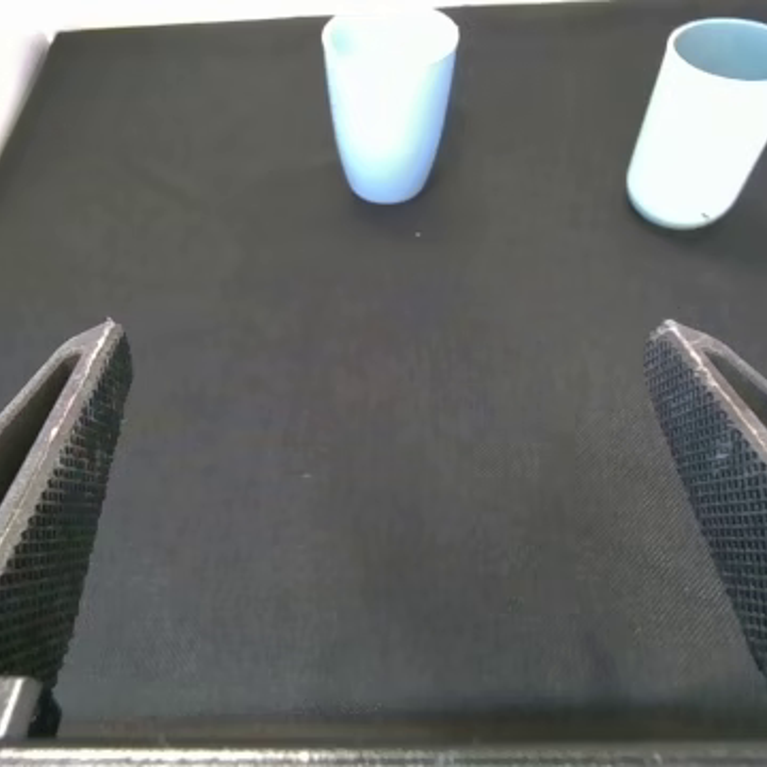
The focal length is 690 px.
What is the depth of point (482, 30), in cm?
60.9
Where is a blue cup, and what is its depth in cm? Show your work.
Location: (390, 50)
Edges: (333, 111), (446, 104)
Apparent size = sqrt((446 - 333)**2 + (111 - 104)**2) = 113 px
Physical size ~ 6.7 cm
Depth = focal length * physical size / apparent size = 690 * 6.7 / 113 = 40.9 cm
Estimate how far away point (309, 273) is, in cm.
42.9
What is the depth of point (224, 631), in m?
0.302
